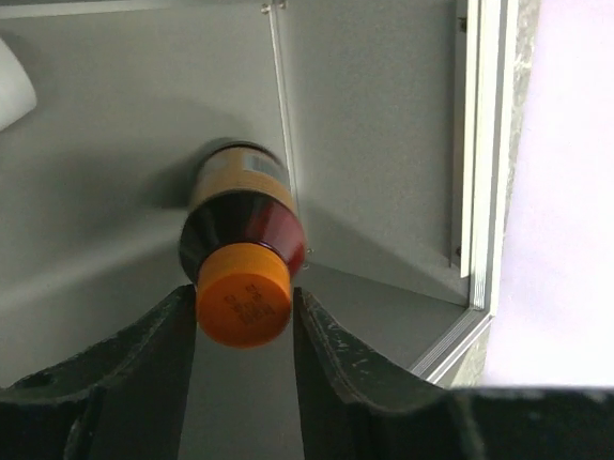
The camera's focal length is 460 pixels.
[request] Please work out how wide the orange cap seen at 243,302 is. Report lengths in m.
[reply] 0.026
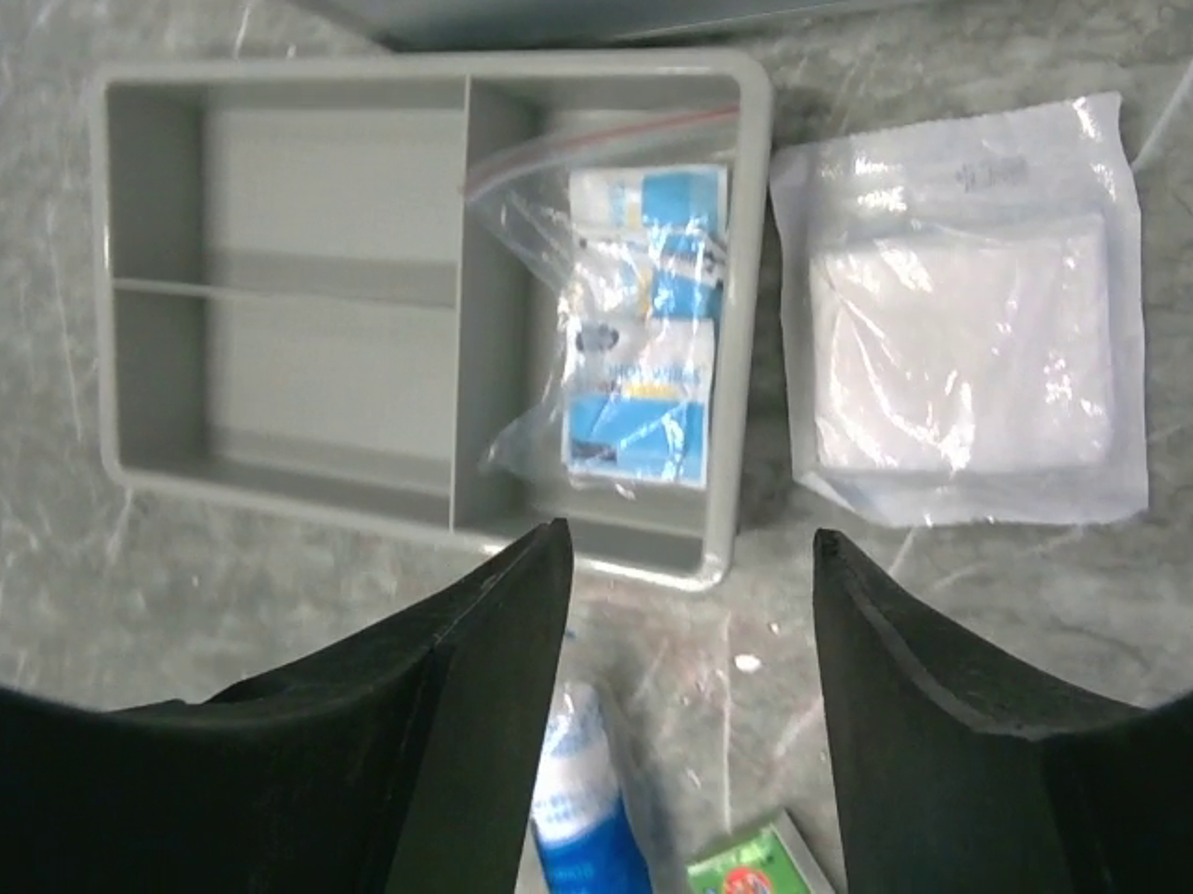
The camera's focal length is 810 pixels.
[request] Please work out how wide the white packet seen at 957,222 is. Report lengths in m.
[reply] 0.093
